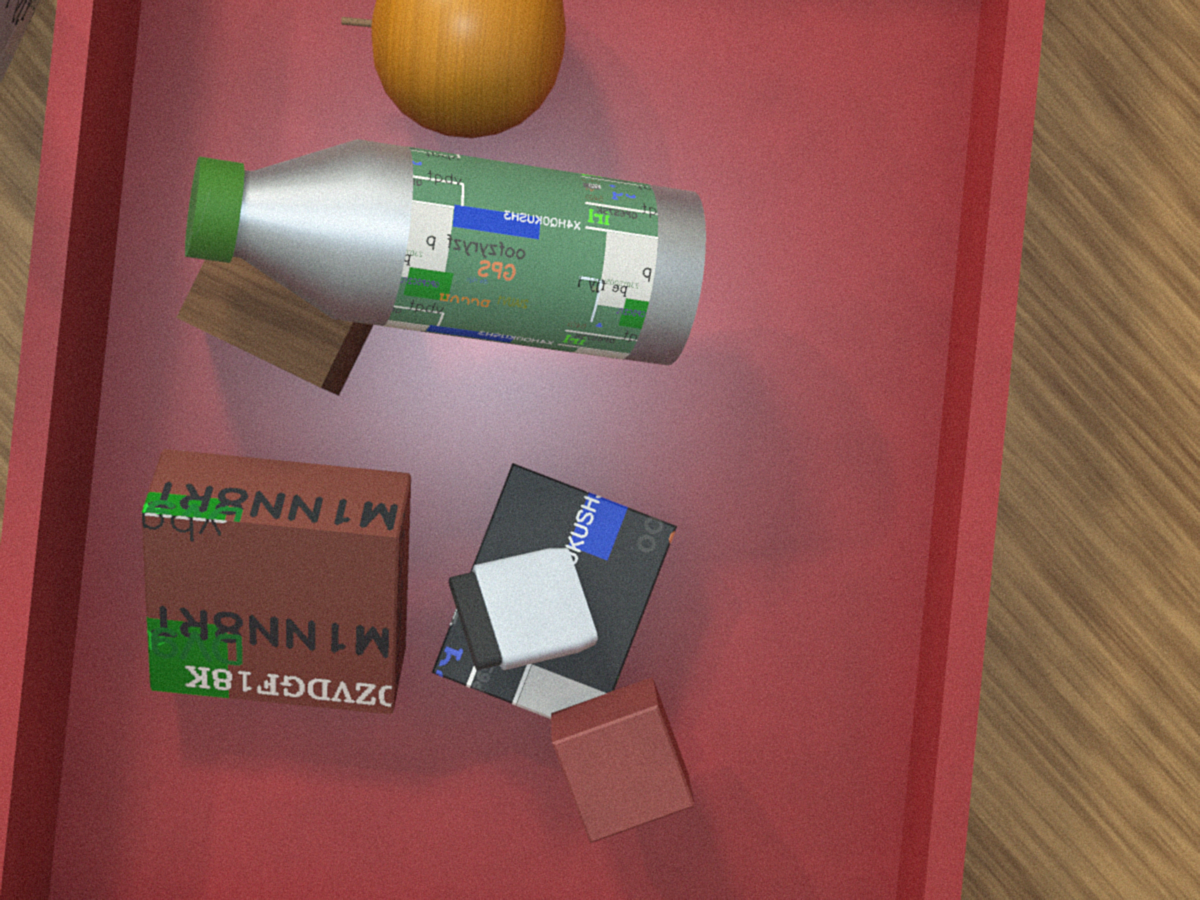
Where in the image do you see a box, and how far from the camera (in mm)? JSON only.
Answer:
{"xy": [276, 580], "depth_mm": 805}

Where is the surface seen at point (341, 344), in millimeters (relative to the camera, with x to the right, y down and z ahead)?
(-81, -33, 812)

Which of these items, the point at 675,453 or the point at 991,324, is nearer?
the point at 991,324

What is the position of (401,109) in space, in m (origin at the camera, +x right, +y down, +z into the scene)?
(-0.063, -0.108, 0.828)

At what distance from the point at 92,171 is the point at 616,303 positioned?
17.5 cm

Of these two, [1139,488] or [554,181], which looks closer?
[554,181]

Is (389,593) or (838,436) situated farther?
(838,436)

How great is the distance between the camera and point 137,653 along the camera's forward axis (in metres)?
0.862

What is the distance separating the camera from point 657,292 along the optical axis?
0.778m

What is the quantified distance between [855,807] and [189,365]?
26.4cm

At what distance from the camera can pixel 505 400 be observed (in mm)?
863

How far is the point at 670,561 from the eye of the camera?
861 millimetres

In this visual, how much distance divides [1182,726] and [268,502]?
31.0cm

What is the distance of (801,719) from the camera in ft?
2.820

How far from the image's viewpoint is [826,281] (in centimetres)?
86.3

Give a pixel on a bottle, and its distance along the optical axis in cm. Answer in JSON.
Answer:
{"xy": [464, 246], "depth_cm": 76.3}

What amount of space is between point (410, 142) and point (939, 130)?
0.176 m

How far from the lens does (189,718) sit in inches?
33.91

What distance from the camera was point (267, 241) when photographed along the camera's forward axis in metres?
0.763
